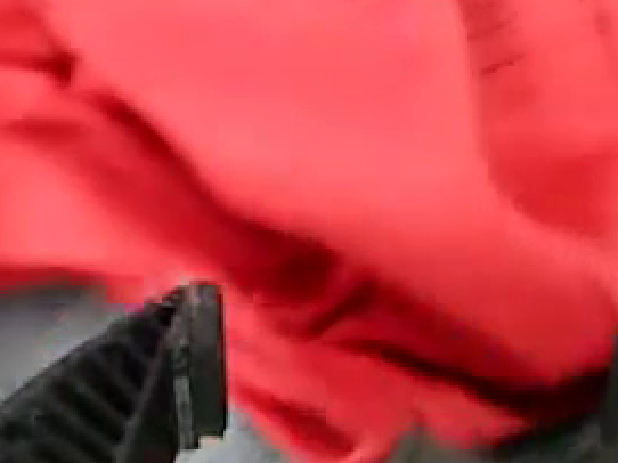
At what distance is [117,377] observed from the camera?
110 mm

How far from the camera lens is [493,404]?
0.19m

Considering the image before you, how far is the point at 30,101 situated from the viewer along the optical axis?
18.7 centimetres

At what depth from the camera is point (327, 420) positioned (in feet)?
0.62

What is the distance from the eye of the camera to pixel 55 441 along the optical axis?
100 millimetres

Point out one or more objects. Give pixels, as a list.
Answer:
- red shirt (245, 67)
